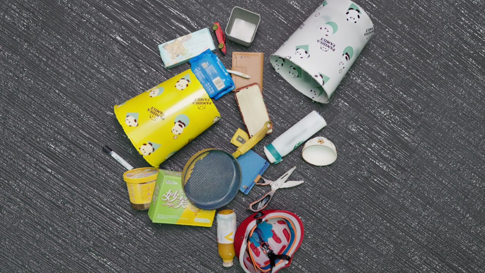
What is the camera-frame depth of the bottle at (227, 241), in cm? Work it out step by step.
Edges: (226, 209), (228, 267)
True size parallel to the image plane: about 19.9 cm
Size in pixels = sqrt((228 - 226)^2 + (267 - 209)^2) = 58 px
Focal length: about 350 px
Distance = focal length * true size / size in pixels = 350 * 19.9 / 58 = 120.1 cm
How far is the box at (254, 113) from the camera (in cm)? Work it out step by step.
Edges: (245, 86), (259, 130)
True size parallel to the image plane: about 15.1 cm
Size in pixels = sqrt((259 - 245)^2 + (130 - 86)^2) = 46 px
Distance = focal length * true size / size in pixels = 350 * 15.1 / 46 = 114.9 cm
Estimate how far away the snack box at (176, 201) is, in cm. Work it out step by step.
Edges: (148, 211), (215, 210)
True size parallel to the image plane: about 22.0 cm
Size in pixels = sqrt((215 - 148)^2 + (211 - 210)^2) = 67 px
Distance = focal length * true size / size in pixels = 350 * 22.0 / 67 = 114.9 cm
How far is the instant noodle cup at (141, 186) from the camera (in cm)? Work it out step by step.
Edges: (141, 167), (141, 210)
True size parallel to the image plane: about 14.1 cm
Size in pixels = 210 - 167 = 43 px
Distance = focal length * true size / size in pixels = 350 * 14.1 / 43 = 114.8 cm
